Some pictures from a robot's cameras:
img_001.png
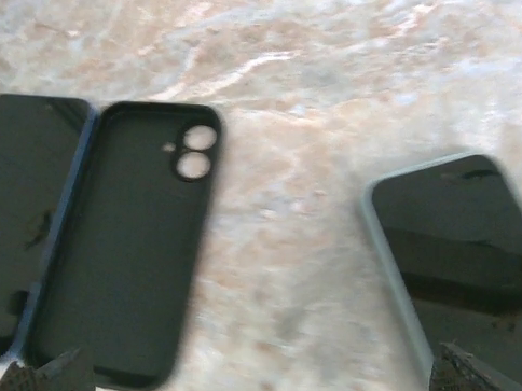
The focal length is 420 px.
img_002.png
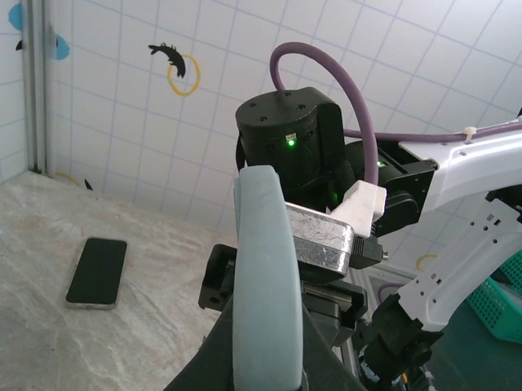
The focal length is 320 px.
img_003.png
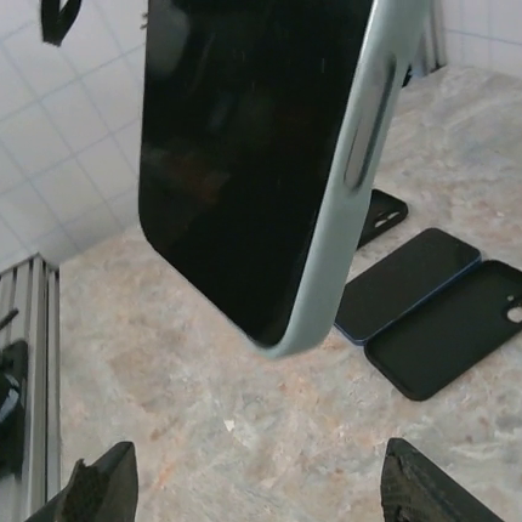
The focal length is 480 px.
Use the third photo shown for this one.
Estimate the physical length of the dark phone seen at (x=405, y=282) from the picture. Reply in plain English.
14.9cm, roughly.

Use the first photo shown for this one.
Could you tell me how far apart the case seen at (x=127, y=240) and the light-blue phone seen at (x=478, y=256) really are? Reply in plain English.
I get 16.8cm.

